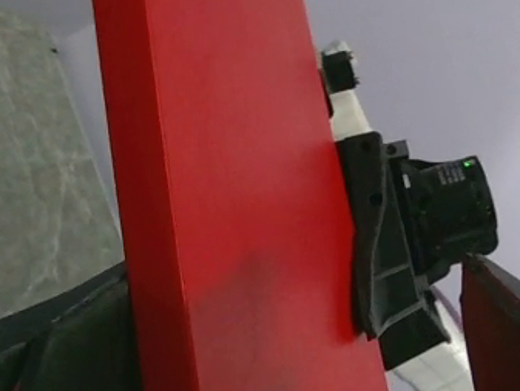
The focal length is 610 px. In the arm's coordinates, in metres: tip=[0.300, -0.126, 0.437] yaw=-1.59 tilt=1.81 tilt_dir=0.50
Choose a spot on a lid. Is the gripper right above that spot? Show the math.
Lid: pixel (235, 280)
Spot straight below the gripper: (247, 292)
Offset right in the image ~ -0.005 m
Offset up in the image ~ -0.003 m
Image right, in the arm's axes = (cos(yaw), sin(yaw)) = (cos(-1.59), sin(-1.59)) = (-0.019, -1.000)
Image up, in the arm's axes = (-sin(yaw), cos(yaw)) = (1.000, -0.019)
Move = offset right * image right + offset up * image up = -0.005 * (-0.019, -1.000) + (-0.003) * (1.000, -0.019) = (-0.003, 0.005) m
Target = tip + move = (0.300, -0.126) + (-0.003, 0.005) = (0.297, -0.121) m
Distance to move = sqrt((-0.003)**2 + 0.005**2) = 0.006 m
Lined up (within 0.02 m)? 0.006 < 0.02, so yes
